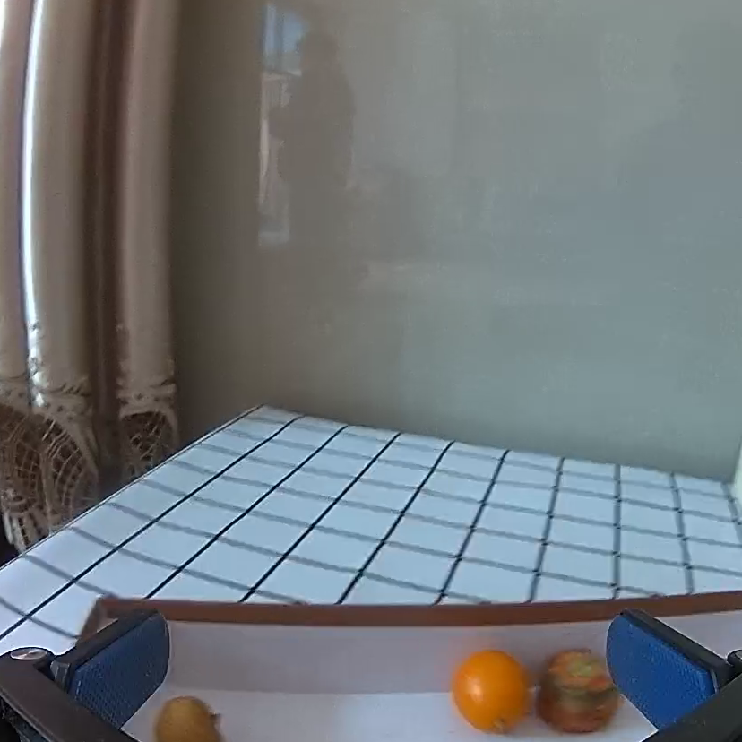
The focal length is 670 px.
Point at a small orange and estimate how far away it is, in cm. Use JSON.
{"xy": [487, 688], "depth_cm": 25.5}
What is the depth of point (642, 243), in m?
0.507
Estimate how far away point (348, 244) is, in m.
0.584
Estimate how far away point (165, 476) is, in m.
0.479
